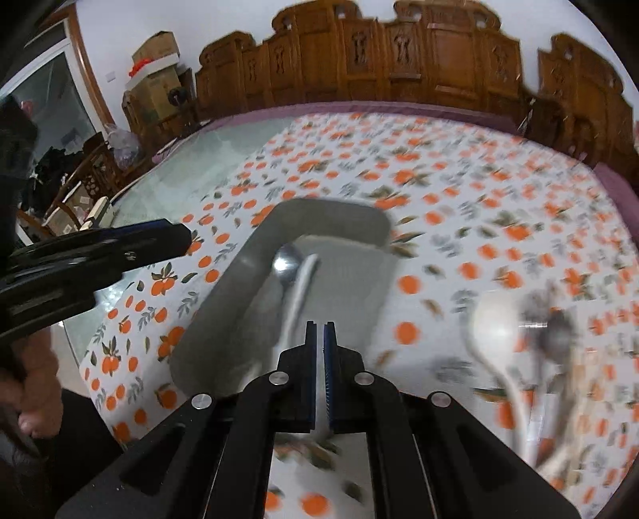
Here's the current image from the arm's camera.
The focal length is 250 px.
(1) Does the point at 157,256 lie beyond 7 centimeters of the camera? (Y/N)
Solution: Y
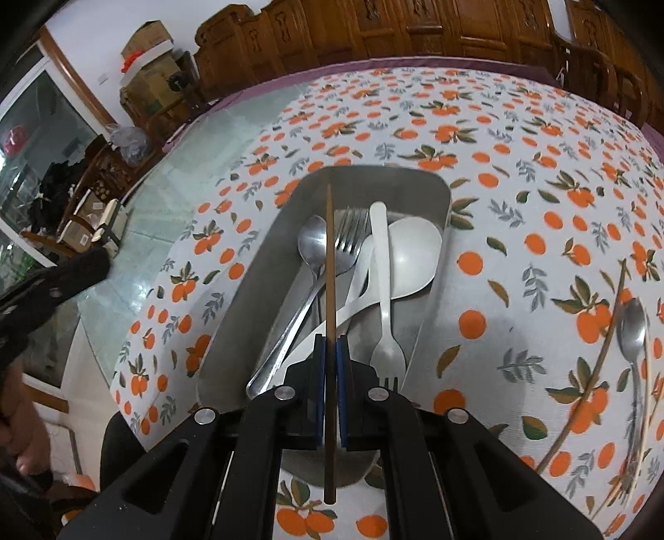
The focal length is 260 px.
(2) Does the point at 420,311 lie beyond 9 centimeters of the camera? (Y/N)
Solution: Y
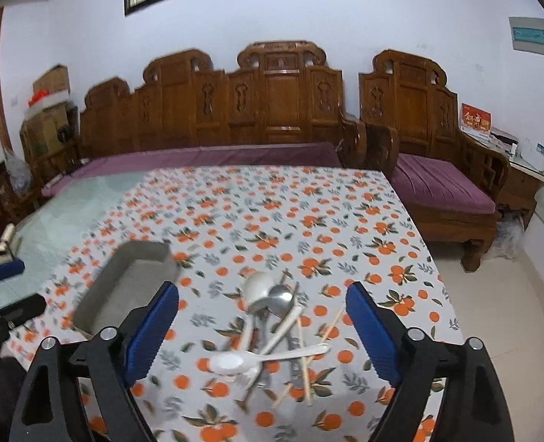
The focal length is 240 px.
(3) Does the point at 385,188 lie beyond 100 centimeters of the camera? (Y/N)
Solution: N
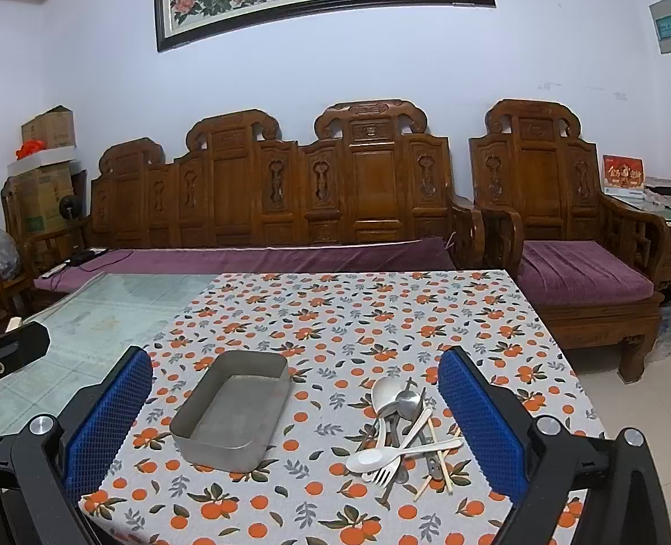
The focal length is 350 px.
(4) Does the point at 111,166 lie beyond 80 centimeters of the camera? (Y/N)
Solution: Y
